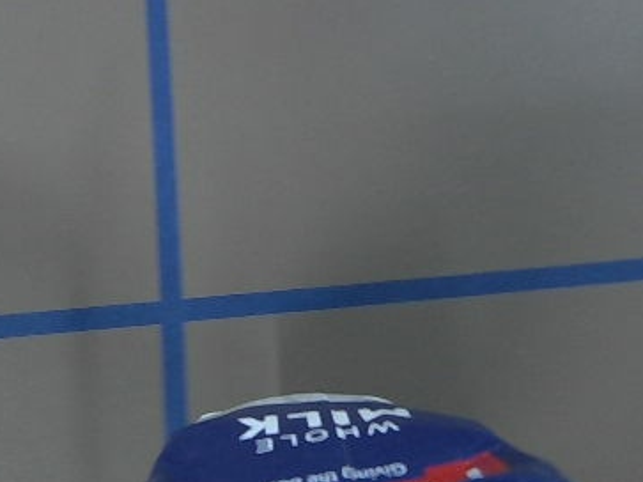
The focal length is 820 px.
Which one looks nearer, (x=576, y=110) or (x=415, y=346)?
(x=415, y=346)

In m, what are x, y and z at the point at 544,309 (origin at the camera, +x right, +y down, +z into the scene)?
(0.101, 0.030, 0.380)

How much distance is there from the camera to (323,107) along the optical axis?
38.6 centimetres

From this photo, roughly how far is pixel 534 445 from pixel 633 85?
0.177 metres

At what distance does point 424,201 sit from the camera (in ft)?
1.257

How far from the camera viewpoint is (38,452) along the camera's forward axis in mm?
351

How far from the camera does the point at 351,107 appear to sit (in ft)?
1.270

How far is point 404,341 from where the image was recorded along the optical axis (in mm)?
372

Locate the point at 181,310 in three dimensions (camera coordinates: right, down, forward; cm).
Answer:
(-6.2, 3.1, 36.5)

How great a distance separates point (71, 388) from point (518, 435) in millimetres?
194

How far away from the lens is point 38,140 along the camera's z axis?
371 mm

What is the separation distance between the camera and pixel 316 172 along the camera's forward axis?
1.249 feet

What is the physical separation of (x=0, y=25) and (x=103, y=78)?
56mm

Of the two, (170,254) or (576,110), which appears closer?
(170,254)

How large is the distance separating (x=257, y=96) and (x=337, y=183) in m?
0.056

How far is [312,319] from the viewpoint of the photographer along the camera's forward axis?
37.0cm

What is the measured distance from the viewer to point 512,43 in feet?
1.309

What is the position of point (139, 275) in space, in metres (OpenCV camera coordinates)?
(-0.081, 0.015, 0.366)

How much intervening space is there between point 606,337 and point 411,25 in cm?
17.1

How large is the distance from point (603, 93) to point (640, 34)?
3.7 cm
